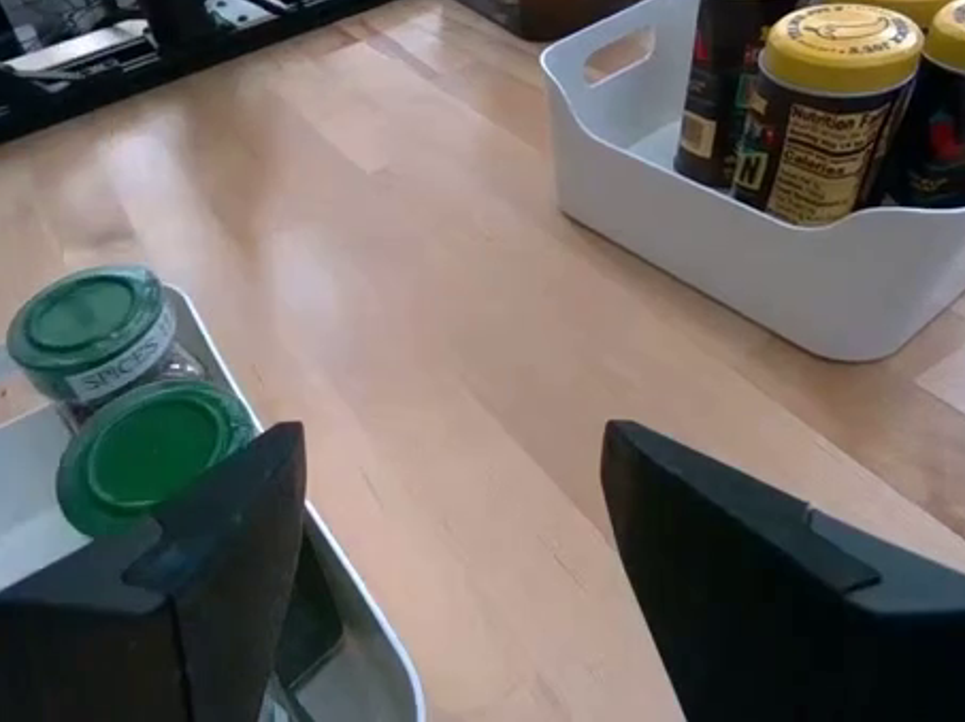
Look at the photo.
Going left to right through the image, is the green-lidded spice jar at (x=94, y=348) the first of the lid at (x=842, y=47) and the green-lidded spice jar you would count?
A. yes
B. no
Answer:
A. yes
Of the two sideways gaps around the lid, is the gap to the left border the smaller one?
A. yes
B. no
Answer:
B. no
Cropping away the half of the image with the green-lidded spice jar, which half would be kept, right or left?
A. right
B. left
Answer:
A. right
